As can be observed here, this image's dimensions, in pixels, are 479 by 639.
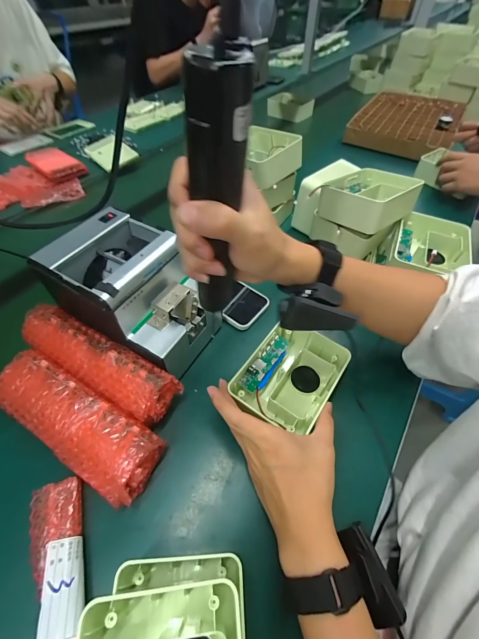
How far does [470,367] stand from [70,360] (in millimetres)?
423

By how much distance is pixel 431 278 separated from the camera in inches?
12.60

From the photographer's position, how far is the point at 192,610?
23.0 centimetres

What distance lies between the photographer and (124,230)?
1.246 ft

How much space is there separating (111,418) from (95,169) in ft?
2.40

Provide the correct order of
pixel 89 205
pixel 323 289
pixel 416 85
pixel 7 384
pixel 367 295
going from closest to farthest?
pixel 323 289
pixel 367 295
pixel 7 384
pixel 89 205
pixel 416 85

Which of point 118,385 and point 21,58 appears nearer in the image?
point 118,385

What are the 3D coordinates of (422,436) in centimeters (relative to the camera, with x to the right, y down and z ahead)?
(68.9, 44.3, 108.4)

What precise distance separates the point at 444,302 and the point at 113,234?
0.40 meters

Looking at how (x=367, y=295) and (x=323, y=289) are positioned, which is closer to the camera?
(x=323, y=289)

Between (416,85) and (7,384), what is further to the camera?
(416,85)

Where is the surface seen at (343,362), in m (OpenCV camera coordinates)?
(0.138, 0.057, 0.382)

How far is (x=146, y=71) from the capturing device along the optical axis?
126.8cm

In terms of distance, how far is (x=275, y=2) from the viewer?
1.60 m

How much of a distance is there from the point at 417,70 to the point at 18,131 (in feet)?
4.44

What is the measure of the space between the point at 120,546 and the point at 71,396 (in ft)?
0.52

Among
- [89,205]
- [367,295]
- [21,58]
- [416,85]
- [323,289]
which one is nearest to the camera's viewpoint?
[323,289]

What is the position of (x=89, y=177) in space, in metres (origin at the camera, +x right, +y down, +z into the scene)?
(-0.391, -0.369, 0.748)

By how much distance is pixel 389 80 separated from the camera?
42.42 inches

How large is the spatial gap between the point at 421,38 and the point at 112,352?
1.34 m

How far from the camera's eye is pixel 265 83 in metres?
1.25

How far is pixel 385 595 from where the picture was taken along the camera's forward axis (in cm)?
24.7

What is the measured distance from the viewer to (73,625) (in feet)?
0.77
